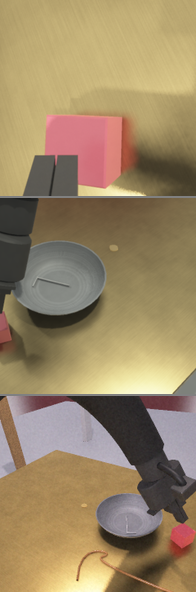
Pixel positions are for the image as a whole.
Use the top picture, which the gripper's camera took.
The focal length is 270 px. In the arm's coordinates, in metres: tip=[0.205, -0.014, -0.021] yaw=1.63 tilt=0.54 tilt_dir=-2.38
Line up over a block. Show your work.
Block: pixel (88, 145)
Spot straight below the gripper: (78, 162)
Error right in the picture: about 0.007 m
Error up in the picture: about 0.011 m
Picture right, in the arm's axes = (cos(yaw), sin(yaw)) = (cos(1.63), sin(1.63)) = (-0.059, 0.998)
Picture up, in the arm's axes = (-sin(yaw), cos(yaw)) = (-0.998, -0.059)
Move = error right * picture right + error up * picture up = 0.007 * (-0.059, 0.998) + 0.011 * (-0.998, -0.059) = (-0.011, 0.006) m
New position = tip + move = (0.205, -0.014) + (-0.011, 0.006) = (0.194, -0.008) m
Distance to move = sqrt((-0.011)^2 + 0.006^2) = 0.013 m
Already lined up (within 0.02 m)? 0.013 < 0.02, so yes
